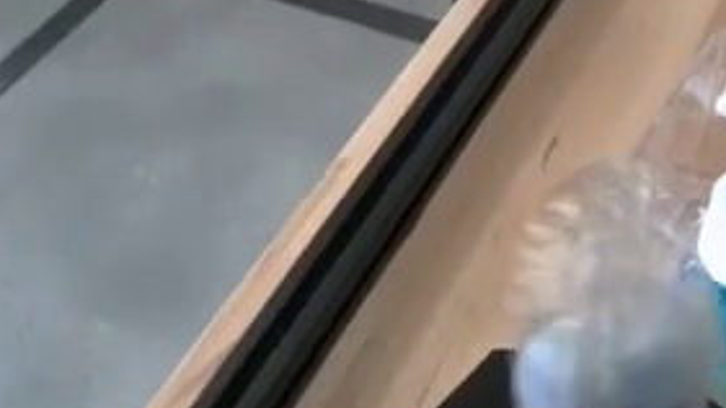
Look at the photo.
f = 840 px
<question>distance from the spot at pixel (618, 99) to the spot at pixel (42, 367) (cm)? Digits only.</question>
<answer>128</answer>
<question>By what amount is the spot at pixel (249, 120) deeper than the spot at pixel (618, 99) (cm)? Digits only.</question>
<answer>135</answer>
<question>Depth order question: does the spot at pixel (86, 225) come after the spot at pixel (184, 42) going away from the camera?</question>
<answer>Nope.</answer>
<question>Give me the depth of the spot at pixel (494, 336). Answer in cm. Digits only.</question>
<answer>27</answer>
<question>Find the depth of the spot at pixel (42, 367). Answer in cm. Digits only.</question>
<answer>141</answer>
